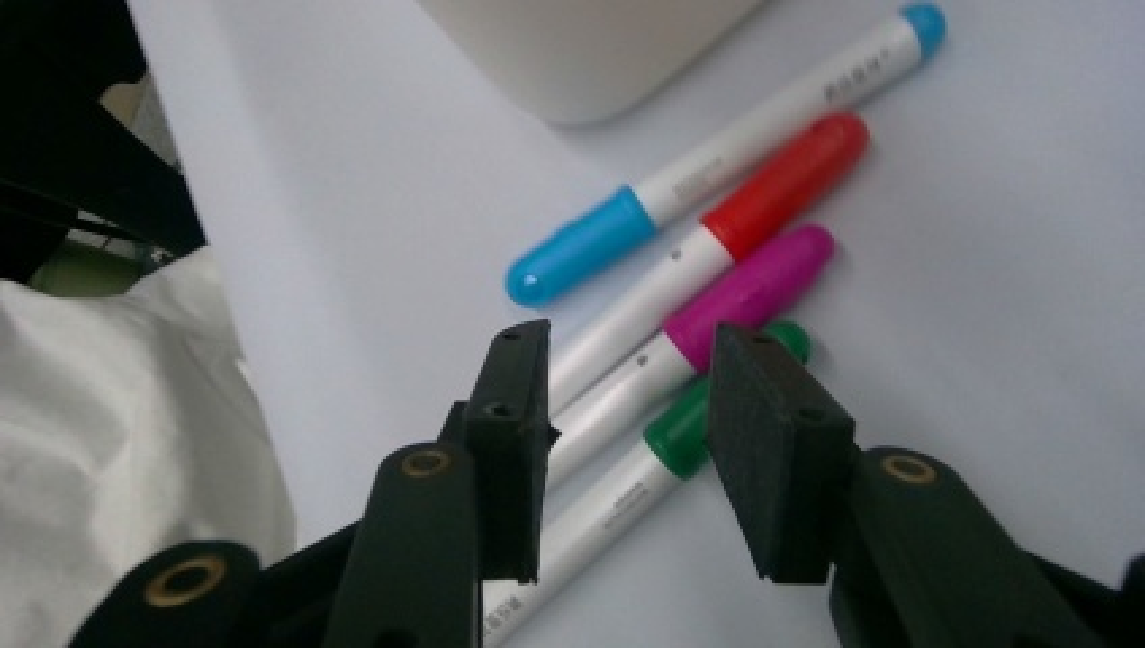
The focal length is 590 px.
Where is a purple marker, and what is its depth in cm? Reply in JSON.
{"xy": [773, 276], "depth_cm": 14.9}
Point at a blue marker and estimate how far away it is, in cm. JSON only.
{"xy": [587, 247], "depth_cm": 17.0}
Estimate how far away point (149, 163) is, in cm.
45.8
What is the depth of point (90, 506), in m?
0.284
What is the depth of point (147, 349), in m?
0.300
